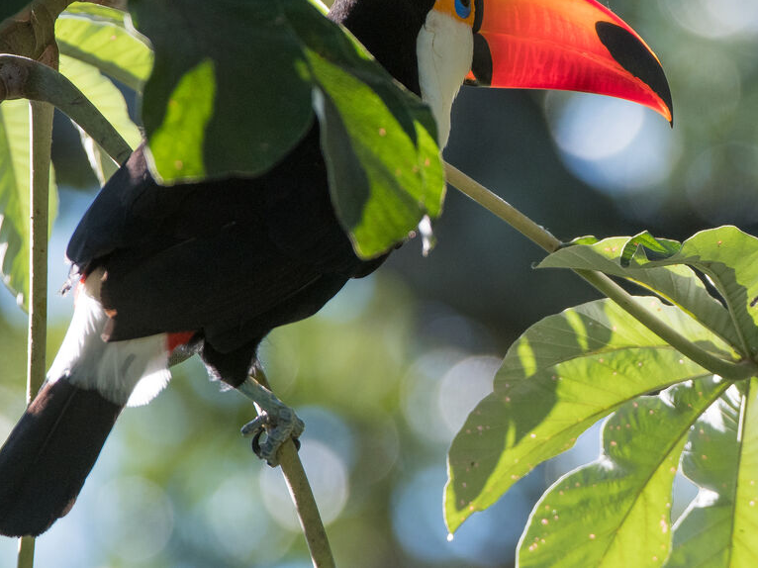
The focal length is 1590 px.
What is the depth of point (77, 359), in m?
0.976
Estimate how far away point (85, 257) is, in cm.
90.8
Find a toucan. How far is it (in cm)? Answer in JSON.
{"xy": [281, 217], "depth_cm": 92.6}
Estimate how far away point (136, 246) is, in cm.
91.3
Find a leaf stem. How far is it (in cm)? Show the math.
Position in the image: (598, 277)
Endpoints: (443, 164), (747, 377)
Size in the image = √((747 - 443)² + (377 - 164)²) = 371 px
Real size ≈ 21.2 cm
Distance from the camera = focal length · real size / size in the image = 1590 · 21.2 / 371 = 90.9 cm
